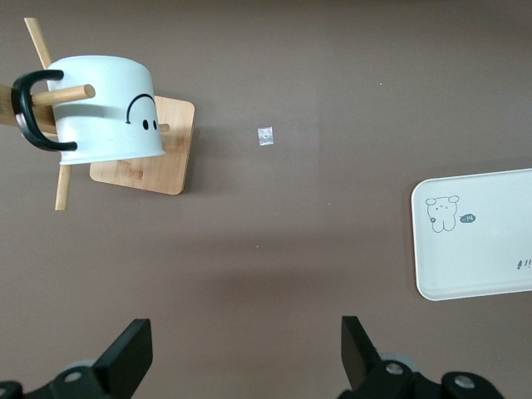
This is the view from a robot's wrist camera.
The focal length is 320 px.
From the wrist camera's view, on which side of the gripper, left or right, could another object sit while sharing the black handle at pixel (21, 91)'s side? left
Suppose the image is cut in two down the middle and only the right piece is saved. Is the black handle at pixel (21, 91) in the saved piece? no
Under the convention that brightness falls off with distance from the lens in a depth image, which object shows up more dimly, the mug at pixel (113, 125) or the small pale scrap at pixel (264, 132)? the small pale scrap
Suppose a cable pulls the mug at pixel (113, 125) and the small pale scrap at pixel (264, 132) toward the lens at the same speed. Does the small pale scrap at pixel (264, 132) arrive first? no
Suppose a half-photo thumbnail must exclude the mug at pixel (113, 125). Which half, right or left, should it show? right
